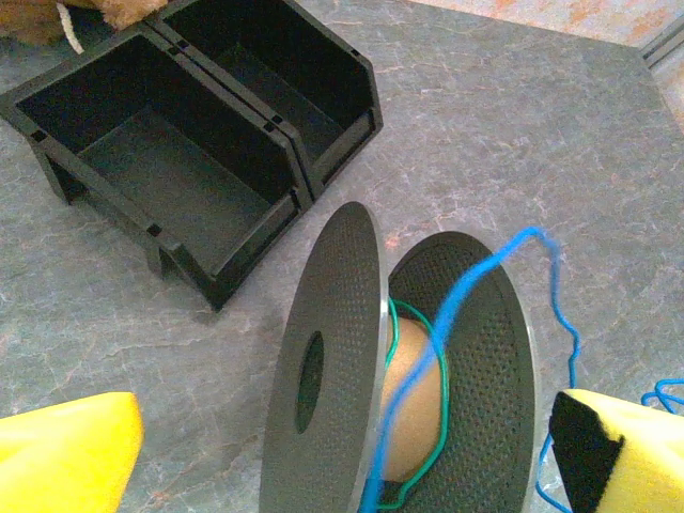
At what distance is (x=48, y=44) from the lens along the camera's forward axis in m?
0.355

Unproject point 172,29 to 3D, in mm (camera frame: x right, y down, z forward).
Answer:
(-129, -179, 326)

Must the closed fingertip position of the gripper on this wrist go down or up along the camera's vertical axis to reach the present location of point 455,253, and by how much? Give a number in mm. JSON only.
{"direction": "up", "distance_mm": 37}

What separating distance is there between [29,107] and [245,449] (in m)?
0.266

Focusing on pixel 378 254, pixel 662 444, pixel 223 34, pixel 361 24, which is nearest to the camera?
pixel 662 444

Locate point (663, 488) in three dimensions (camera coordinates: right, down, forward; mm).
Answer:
(48, 34, 61)

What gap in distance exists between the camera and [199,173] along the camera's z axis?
1.176 ft

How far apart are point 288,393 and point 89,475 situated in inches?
7.37

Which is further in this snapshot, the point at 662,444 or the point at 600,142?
the point at 600,142

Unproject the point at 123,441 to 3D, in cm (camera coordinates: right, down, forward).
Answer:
(-4.6, 4.0, 9.0)

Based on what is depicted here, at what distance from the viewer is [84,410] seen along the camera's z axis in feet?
0.270

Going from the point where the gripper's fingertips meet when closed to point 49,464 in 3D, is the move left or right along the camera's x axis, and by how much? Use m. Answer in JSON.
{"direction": "left", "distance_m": 0.049}

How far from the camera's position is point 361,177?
0.417m

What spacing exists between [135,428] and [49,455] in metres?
0.026

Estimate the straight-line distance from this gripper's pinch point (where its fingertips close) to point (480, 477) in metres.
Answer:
0.107

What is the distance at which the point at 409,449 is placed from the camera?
0.636 ft

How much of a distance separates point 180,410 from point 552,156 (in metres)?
0.508

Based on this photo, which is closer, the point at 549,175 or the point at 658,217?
the point at 549,175

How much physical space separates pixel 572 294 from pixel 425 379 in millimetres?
330

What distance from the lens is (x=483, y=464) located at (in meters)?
0.168

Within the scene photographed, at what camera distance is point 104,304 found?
300 mm

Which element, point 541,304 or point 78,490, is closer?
point 78,490

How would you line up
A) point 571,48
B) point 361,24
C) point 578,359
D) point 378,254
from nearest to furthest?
point 378,254 → point 578,359 → point 361,24 → point 571,48

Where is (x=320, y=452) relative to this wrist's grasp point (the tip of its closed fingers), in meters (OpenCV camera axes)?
(-0.008, 0.049, 0.086)

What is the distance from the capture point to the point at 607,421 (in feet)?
0.241

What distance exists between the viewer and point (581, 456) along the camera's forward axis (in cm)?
8.2

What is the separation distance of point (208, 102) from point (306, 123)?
0.123m
